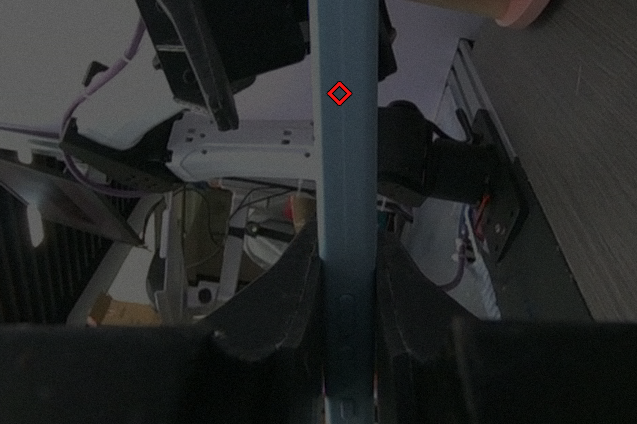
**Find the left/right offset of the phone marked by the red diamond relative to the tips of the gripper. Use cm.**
0.1 cm to the left

